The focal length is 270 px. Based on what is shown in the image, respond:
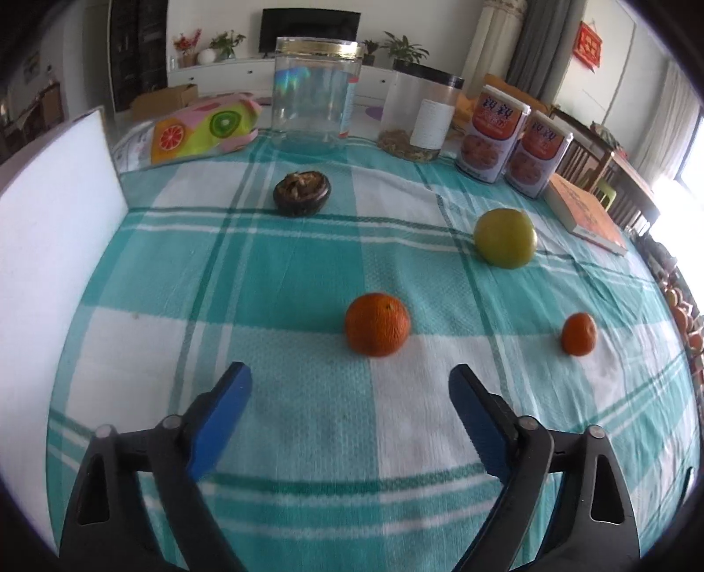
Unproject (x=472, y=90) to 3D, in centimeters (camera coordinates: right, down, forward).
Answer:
(110.5, -179.1, 174.1)

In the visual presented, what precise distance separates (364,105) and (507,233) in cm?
248.4

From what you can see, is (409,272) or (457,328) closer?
(457,328)

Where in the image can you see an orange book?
[588,214]

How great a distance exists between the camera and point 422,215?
22.0cm

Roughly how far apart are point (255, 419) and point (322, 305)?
7.2 cm

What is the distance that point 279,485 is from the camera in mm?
93

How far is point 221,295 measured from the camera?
144mm

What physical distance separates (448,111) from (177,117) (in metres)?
0.300

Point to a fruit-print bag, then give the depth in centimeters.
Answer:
[203, 130], 21.3 centimeters

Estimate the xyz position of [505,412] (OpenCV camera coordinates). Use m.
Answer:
(0.051, 0.039, 0.071)

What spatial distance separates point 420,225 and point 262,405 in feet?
0.570

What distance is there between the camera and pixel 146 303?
0.130m

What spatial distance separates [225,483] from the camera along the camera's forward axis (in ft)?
0.287

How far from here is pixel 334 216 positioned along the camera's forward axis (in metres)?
0.200

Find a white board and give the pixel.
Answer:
(48, 247)

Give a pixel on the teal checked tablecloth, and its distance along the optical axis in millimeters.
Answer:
[308, 273], 164 millimeters

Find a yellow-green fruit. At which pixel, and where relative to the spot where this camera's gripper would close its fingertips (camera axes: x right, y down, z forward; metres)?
(506, 238), offset (0.117, -0.074, 0.044)

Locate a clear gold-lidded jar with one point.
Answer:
(318,95)

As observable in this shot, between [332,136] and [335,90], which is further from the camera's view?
[332,136]

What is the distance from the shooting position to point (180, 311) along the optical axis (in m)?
0.133

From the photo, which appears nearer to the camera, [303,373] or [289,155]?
[303,373]

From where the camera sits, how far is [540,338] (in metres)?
0.162
